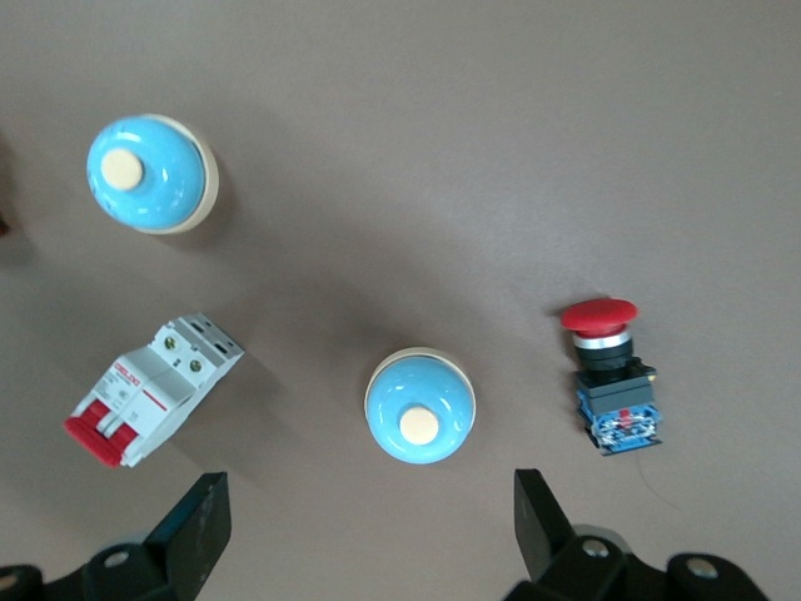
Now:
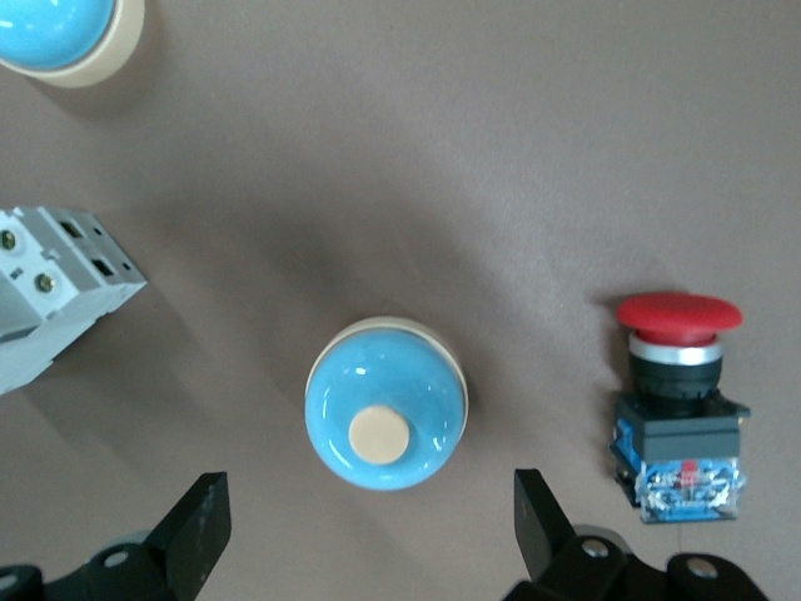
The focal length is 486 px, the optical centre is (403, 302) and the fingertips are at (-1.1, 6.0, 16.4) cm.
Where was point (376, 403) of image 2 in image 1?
[413, 406]
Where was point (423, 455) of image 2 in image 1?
[450, 435]
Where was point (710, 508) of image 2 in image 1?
[644, 438]
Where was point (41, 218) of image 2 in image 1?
[182, 324]
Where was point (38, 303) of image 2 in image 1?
[193, 379]
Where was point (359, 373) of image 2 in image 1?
[399, 389]
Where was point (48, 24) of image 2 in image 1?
[168, 203]
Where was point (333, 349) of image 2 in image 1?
[379, 376]
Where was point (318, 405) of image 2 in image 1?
[376, 414]
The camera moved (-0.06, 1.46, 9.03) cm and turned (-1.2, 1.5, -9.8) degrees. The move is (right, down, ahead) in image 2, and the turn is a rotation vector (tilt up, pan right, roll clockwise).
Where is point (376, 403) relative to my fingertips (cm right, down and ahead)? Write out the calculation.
In image 1: (413, 406)
Lens distortion: small
Without the rotation = (413, 406) rotated by (1.2, -1.5, 9.8) degrees = (383, 395)
Shift in y = 395 − 403 = -8 px, too small to triangulate
Depth by eye ≈ 16.0 cm
Right of the camera = (x − centre x) × depth / focal length = (376 − 403) × 16.0 / 486 = -0.9 cm
Down from the camera = (y − centre y) × depth / focal length = (403 − 302) × 16.0 / 486 = 3.3 cm
Offset = (right, down, depth) − fingertips = (-0.9, 3.3, 16.0) − (-1.1, 6.0, 16.4) = (0.2, -2.7, -0.4) cm
Would the fingertips close on that exact spot? no
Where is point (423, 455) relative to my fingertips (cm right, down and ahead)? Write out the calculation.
In image 1: (450, 435)
Lens distortion: small
Without the rotation = (450, 435) rotated by (1.2, -1.5, 9.8) degrees = (415, 429)
Shift in y = 429 − 455 = -26 px
Pixels from centre = 429 − 302 = 127 px
Depth = (focal length × move down − pixels from centre × move ahead) / shift = (486 × 1.46 − 127 × 9.03) / (-26) = (709.56 − 1146.81) / (-26) = -437.25 / (-26) = 16.8 cm
Right of the camera = (x − centre x) × depth / focal length = (423 − 403) × 16.8 / 486 = 0.7 cm
Down from the camera = (y − centre y) × depth / focal length = (455 − 302) × 16.8 / 486 = 5.3 cm
Offset = (right, down, depth) − fingertips = (0.7, 5.3, 16.8) − (-1.1, 6.0, 16.4) = (1.8, -0.7, 0.4) cm
Would the fingertips close on that exact spot? maybe
